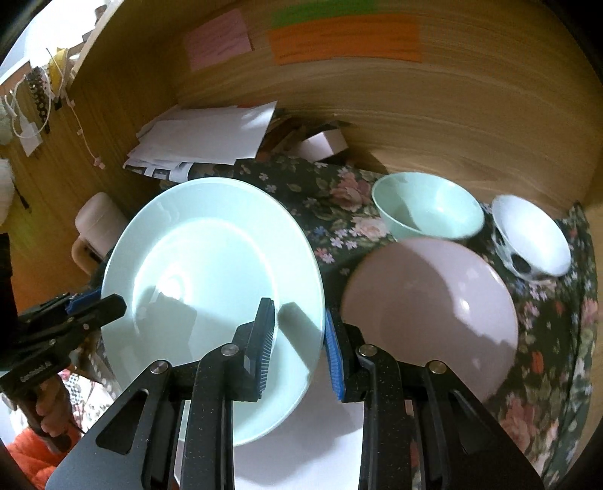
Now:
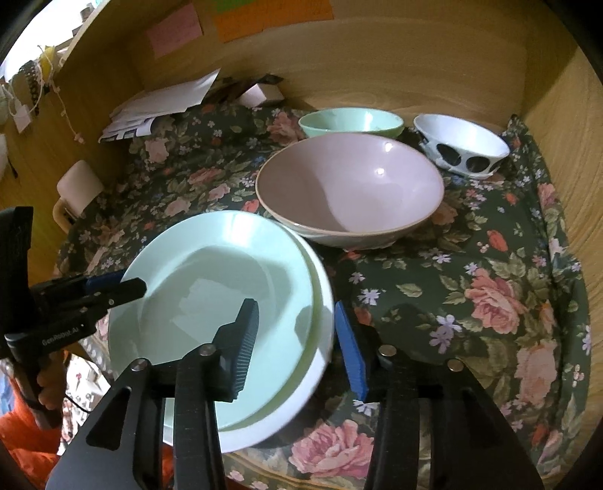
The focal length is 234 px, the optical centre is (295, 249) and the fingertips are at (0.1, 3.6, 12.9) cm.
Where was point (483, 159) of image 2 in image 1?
[549, 275]
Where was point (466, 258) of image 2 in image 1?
[509, 388]
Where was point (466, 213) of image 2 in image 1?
[520, 334]
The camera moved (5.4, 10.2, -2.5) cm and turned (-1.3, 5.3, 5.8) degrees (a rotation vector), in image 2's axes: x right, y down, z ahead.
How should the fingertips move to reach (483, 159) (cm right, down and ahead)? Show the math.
Match in image 1: (549, 275)
Lens distortion: too large to triangulate
Depth by eye ≈ 18.8 cm
Right of the camera ≈ 21.8 cm
Down from the camera ≈ -10.5 cm
From the fingertips = (right, down, depth) − fingertips = (21.8, -10.5, 18.8) − (0.1, 3.6, 12.9) = (21.7, -14.1, 5.9) cm
Between the fingers? no
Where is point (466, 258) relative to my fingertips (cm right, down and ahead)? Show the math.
Match in image 1: (509, 388)
Lens distortion: too large to triangulate
Depth by eye ≈ 16.5 cm
Right of the camera ≈ 15.1 cm
Down from the camera ≈ 0.8 cm
From the fingertips = (right, down, depth) − fingertips = (15.1, 0.8, 16.5) − (0.1, 3.6, 12.9) = (15.0, -2.8, 3.6) cm
Between the fingers? no
